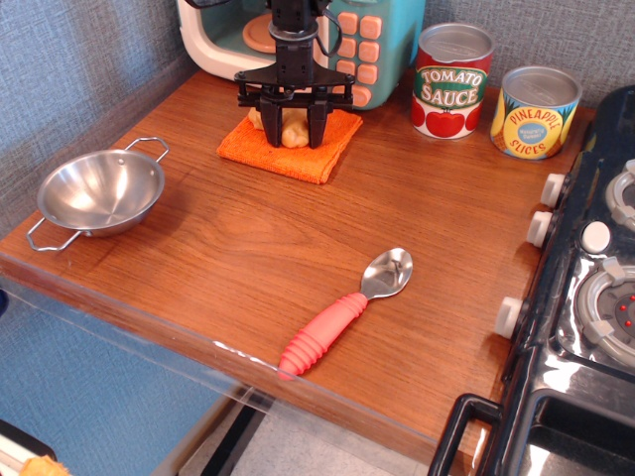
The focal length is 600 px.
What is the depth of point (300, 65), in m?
0.49
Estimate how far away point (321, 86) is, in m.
0.52
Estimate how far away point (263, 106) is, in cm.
51.9
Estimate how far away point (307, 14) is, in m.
0.46
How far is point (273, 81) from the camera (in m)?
0.51
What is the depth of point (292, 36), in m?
0.47
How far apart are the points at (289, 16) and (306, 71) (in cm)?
4.8
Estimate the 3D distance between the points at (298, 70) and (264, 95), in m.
0.04
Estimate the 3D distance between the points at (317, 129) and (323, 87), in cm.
3.6
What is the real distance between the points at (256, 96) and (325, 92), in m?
0.06
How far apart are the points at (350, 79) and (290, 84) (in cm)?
5.1
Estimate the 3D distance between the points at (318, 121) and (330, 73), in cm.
4.1
